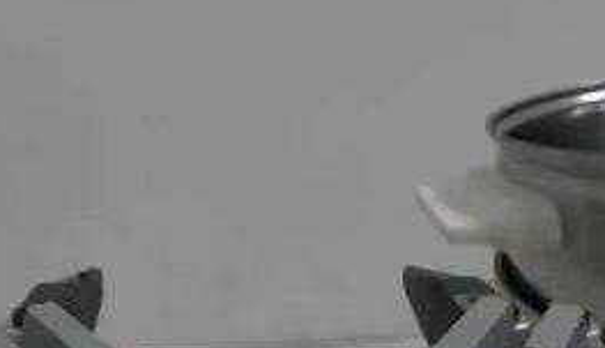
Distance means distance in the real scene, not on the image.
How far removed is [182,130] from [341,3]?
172 mm

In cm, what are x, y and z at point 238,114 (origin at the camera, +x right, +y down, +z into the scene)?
(-5.7, -5.2, 64.4)

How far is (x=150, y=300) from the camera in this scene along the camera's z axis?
677 mm

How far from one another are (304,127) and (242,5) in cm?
11.6

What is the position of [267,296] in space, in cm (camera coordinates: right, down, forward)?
(-3.3, 10.6, 67.9)

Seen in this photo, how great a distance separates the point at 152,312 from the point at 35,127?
194 mm

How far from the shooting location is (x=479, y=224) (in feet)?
1.069

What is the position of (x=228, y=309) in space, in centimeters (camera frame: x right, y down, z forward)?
(-6.8, 11.9, 68.1)

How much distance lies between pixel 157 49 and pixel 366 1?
0.592 ft

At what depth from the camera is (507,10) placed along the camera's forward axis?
0.634 metres

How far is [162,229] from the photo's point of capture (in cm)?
66.4

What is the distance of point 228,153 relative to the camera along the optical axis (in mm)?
651

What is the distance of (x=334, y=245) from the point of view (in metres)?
0.672

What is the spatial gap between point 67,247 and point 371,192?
272mm

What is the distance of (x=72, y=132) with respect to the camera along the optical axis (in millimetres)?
643

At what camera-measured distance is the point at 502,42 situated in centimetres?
63.9

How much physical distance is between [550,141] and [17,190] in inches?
17.57

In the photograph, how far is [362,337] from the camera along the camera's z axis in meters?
0.688
